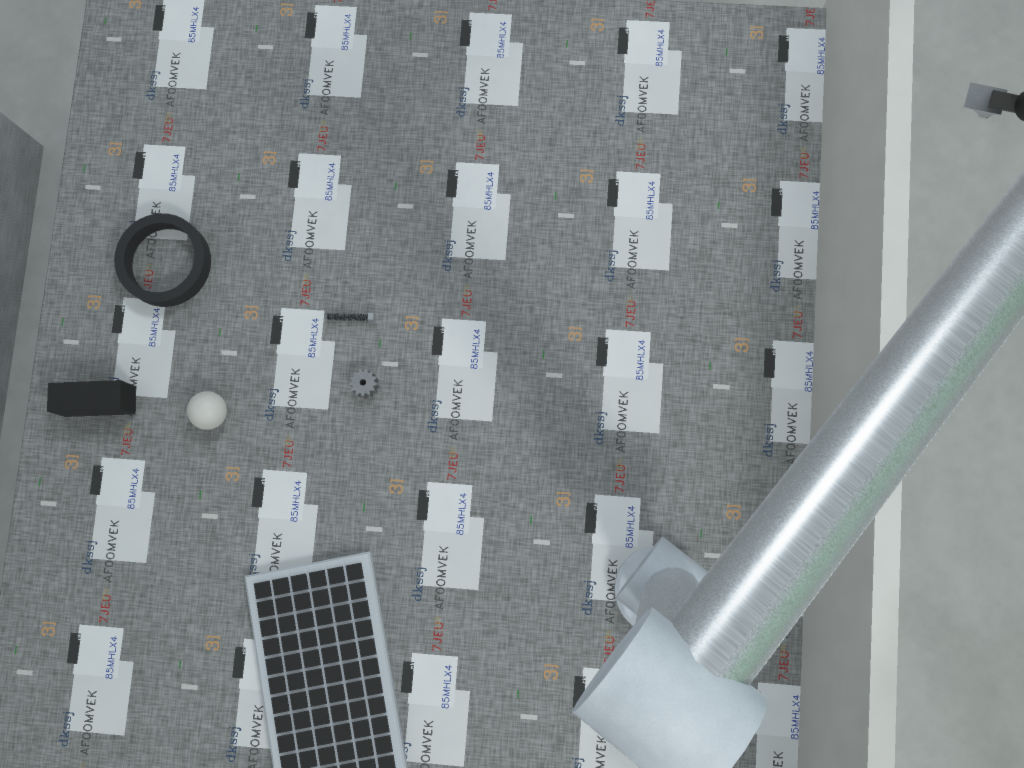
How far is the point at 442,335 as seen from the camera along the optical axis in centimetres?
120.3

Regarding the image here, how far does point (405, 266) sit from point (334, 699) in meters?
0.450

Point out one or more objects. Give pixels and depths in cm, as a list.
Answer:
- gear [361,380]: 118.4 cm

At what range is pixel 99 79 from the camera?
49.99 inches

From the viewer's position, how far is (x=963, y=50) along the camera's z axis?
6.128 ft

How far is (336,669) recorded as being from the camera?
1.137 metres

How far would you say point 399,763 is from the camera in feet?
3.682

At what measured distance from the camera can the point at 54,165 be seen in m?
1.920

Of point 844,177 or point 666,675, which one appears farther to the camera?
point 844,177

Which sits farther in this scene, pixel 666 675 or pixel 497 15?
pixel 497 15

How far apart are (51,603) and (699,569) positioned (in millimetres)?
675

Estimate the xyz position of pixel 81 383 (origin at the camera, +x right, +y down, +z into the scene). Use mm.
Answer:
(-441, -1, 1171)

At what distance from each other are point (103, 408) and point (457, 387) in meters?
0.361

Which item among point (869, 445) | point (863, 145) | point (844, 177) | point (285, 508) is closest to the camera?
point (869, 445)

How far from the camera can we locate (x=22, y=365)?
186.8cm

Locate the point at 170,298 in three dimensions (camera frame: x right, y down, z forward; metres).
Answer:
(-0.358, -0.090, 1.200)

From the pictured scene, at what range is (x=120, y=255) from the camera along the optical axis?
1210 millimetres

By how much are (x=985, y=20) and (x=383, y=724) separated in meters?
1.497
